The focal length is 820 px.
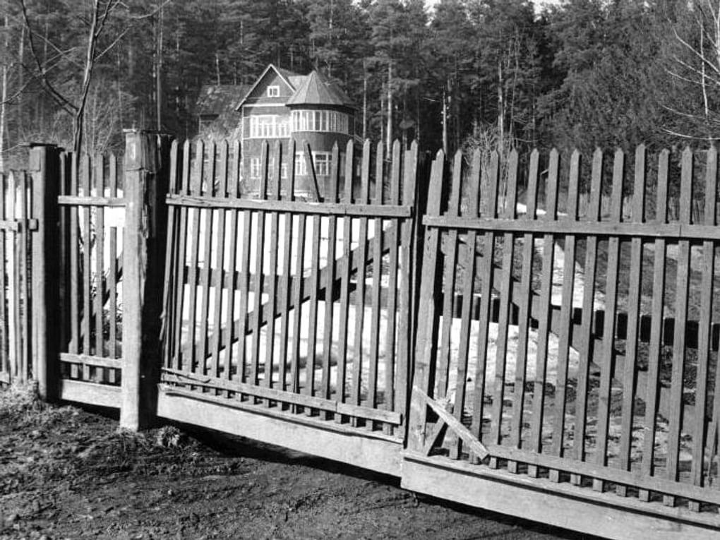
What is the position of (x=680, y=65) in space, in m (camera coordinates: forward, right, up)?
(30.34, 11.82, 7.56)

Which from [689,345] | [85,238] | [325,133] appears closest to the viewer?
[689,345]

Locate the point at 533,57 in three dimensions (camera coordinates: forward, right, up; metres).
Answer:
(72.50, 15.29, 18.74)

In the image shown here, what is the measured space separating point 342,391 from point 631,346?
182cm

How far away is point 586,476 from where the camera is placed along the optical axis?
13.3ft

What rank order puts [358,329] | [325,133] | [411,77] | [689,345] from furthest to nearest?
[411,77], [325,133], [358,329], [689,345]

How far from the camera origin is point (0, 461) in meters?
5.38

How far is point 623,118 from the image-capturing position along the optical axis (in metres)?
40.2

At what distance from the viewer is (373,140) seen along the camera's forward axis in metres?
77.5

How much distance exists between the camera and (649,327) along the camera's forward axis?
4.59 meters

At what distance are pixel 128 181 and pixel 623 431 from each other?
377cm

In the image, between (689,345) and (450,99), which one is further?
(450,99)

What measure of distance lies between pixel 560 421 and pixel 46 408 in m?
4.20

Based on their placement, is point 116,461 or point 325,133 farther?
point 325,133

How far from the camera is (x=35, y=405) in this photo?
6477 mm

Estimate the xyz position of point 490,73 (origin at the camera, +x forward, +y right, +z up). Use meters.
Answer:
(75.12, 11.91, 18.00)

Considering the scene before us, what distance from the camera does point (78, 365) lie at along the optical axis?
653 centimetres

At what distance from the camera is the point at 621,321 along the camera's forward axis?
4.30m

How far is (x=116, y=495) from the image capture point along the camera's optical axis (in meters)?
4.91

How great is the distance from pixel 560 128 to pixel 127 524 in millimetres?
45900

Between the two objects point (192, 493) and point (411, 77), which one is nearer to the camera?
point (192, 493)

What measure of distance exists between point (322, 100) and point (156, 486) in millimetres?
55941

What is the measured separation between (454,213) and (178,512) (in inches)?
90.8
